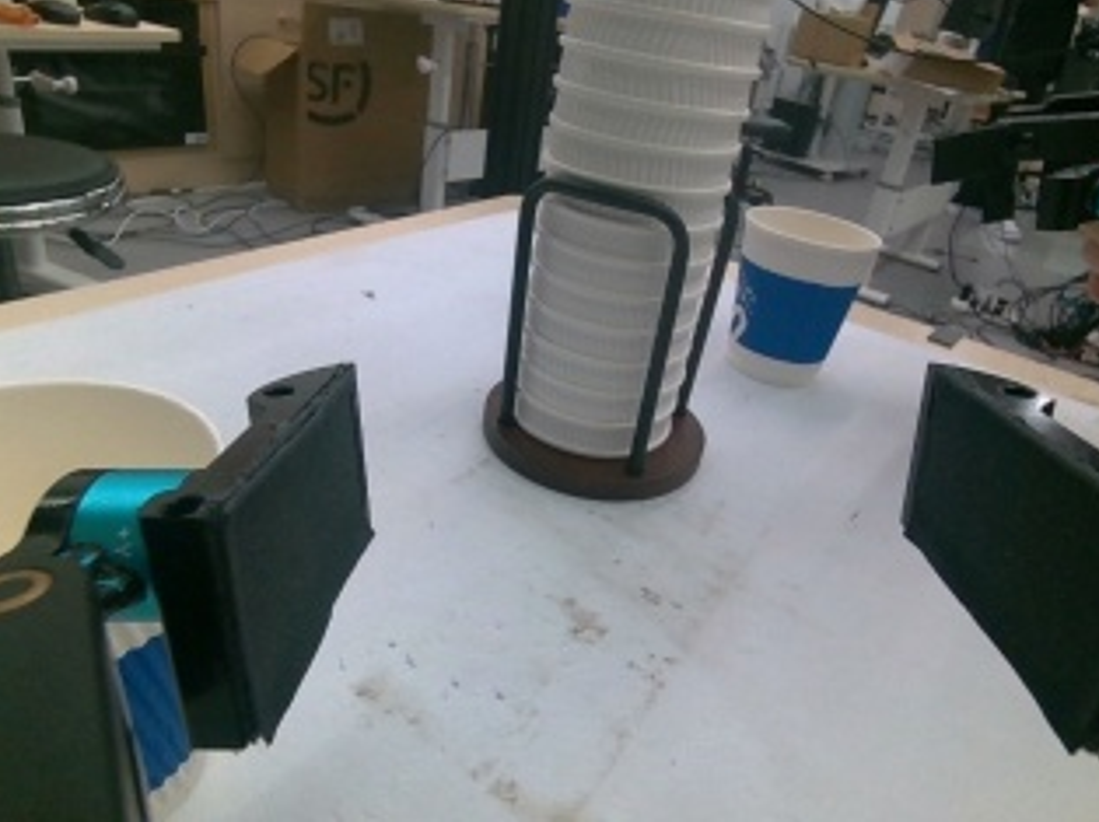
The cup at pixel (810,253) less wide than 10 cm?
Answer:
yes
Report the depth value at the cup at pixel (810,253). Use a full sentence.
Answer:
Along the camera's viewing axis, the cup at pixel (810,253) is 41.9 cm out.
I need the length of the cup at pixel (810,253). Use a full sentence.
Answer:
Measured along its longest side, the cup at pixel (810,253) is about 10.8 cm.
